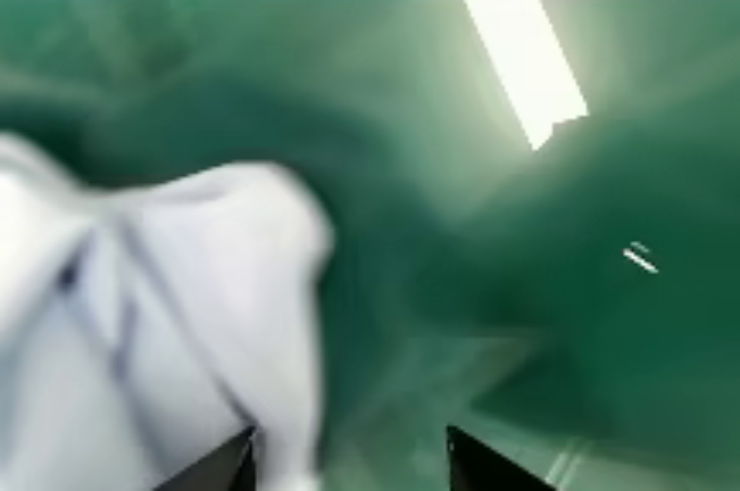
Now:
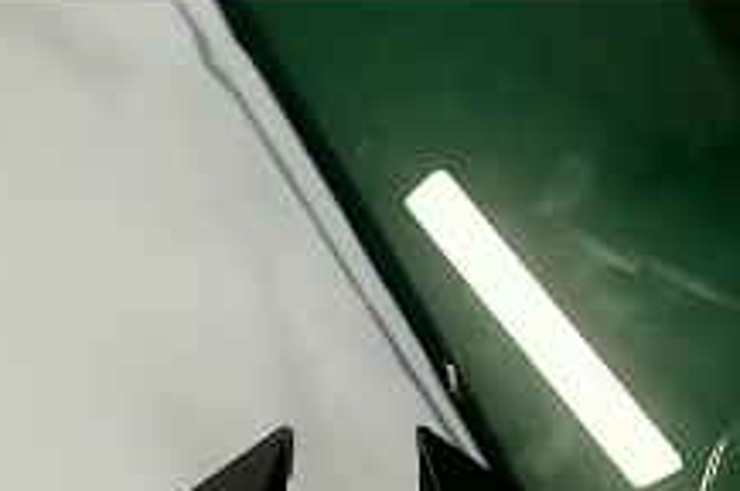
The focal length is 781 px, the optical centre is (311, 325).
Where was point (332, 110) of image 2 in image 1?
out of view
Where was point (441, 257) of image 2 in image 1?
out of view
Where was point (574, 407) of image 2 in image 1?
out of view
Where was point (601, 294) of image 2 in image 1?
out of view
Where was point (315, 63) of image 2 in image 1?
out of view
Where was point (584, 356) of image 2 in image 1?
out of view
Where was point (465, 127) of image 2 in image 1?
out of view
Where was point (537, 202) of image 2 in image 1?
out of view
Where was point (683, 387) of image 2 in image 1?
out of view
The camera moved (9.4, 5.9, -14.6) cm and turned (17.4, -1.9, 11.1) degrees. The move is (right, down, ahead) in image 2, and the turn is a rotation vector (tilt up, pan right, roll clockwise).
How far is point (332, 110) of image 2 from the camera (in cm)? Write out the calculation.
Same point in image 1: out of view, so can't triangulate
Estimated depth ≈ 26.0 cm
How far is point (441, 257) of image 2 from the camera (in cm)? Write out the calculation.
Same point in image 1: out of view, so can't triangulate
Estimated depth ≈ 25.6 cm
